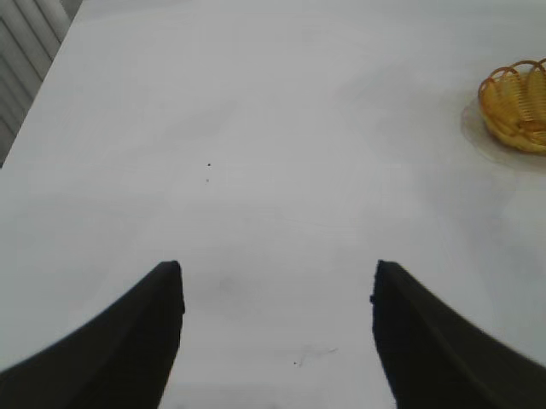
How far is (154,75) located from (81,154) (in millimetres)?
130

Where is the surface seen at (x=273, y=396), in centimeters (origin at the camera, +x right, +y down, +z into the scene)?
(-0.3, 14.1, 30.8)

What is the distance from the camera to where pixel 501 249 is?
0.373m

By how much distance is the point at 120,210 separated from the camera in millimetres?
397

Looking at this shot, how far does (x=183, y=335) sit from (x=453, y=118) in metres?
0.342

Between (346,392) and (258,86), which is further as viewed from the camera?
(258,86)

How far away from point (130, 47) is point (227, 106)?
0.530 feet

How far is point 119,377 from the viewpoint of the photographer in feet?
0.259

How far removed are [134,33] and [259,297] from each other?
15.12 inches

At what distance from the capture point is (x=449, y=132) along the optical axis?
0.454 metres

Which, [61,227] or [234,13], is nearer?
[61,227]

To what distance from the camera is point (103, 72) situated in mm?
508

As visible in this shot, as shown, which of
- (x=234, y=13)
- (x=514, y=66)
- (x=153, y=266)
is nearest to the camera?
(x=153, y=266)

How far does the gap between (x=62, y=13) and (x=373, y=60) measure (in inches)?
19.23

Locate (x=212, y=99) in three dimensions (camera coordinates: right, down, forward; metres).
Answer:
(-0.073, -0.103, 0.482)

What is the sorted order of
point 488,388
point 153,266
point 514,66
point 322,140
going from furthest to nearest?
point 514,66, point 322,140, point 153,266, point 488,388

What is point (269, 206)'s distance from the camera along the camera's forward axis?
400mm

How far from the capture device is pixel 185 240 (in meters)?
0.379

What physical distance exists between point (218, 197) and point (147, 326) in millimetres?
313

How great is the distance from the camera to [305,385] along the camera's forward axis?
1.022 ft

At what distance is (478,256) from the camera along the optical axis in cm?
36.9

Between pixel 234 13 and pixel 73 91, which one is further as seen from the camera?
pixel 234 13

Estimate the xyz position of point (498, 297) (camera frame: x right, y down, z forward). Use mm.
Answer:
(172, 82, 348)
